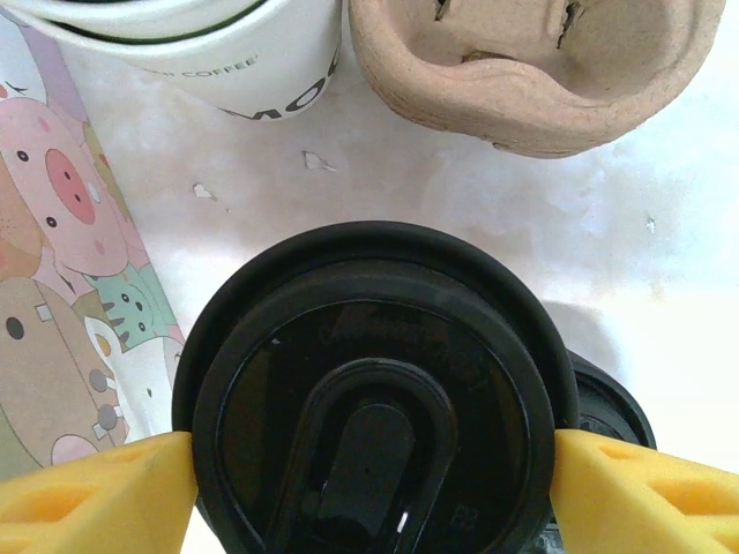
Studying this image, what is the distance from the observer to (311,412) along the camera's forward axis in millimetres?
84

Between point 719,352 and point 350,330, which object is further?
point 719,352

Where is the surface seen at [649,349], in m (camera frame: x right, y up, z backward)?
(0.128, -0.031, -0.207)

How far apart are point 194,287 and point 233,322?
0.121 m

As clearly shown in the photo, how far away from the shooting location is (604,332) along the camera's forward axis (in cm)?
20.6

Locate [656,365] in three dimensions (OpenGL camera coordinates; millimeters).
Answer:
(132, -38, -207)

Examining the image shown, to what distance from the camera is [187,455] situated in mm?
90

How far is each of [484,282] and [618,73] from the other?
0.308 feet

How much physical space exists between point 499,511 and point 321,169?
15.4 cm

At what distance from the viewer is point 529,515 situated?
88mm

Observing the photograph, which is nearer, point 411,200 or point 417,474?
point 417,474

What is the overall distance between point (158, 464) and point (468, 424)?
2.24 inches

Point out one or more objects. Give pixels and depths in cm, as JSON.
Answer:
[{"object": "pulp carrier", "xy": [531, 81], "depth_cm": 12.4}, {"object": "takeout coffee", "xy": [375, 381], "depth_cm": 8.4}]

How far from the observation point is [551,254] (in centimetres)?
20.3

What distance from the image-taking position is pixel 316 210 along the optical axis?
20.3cm

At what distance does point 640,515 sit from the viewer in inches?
2.50

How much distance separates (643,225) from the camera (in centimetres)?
20.1
